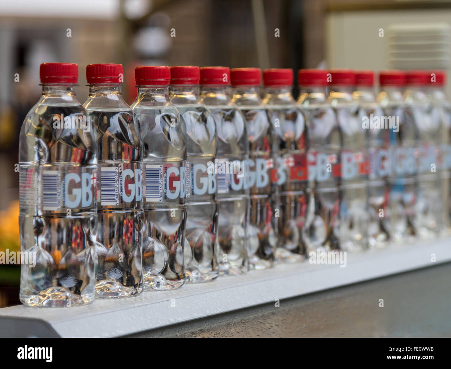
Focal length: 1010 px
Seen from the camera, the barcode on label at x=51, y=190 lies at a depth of 821 millimetres.
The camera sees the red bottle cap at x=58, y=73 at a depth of 835 millimetres.
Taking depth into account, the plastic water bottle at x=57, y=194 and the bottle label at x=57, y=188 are 5 millimetres apart.
